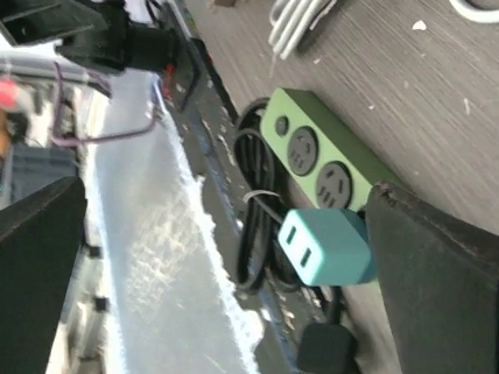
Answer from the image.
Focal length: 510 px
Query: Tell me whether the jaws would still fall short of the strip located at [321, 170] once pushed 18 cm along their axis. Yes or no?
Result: No.
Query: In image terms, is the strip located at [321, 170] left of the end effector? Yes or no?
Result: No.
